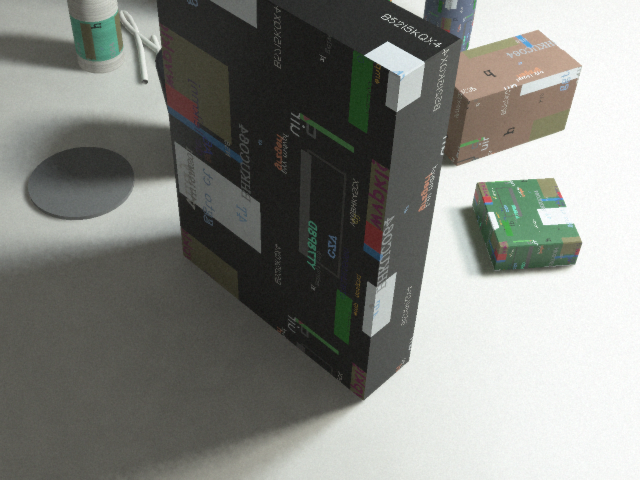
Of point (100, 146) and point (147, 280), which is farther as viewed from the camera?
point (100, 146)

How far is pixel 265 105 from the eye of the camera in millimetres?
588

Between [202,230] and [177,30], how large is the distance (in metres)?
0.180

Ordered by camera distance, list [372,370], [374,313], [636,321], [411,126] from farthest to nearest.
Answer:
1. [636,321]
2. [372,370]
3. [374,313]
4. [411,126]

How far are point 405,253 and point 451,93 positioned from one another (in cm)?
11.9

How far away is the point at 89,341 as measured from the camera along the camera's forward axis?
2.384ft

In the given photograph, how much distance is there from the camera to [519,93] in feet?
2.803

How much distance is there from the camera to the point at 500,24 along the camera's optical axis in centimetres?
105.4

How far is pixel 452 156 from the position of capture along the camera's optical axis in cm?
88.3

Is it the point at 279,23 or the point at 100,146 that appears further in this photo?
the point at 100,146

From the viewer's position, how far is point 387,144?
52.2cm

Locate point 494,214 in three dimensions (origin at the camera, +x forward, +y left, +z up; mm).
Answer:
(798, -148, 22)

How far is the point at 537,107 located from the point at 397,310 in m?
0.324

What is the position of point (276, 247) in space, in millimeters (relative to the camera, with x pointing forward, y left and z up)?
(671, 31, -5)

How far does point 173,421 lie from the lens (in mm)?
679

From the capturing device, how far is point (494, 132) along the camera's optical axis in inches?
34.46

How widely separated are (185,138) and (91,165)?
0.688 ft

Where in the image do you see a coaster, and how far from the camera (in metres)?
[81,183], 0.845 metres
